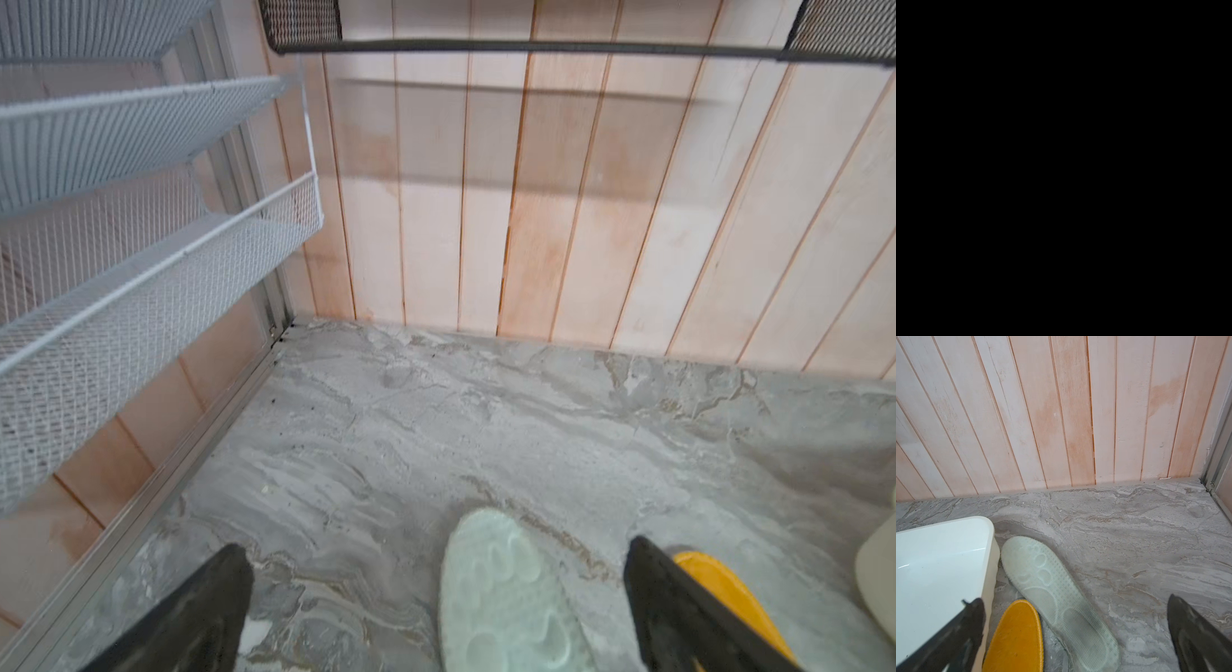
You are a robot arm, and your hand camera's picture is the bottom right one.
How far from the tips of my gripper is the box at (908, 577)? About 40.9 centimetres.
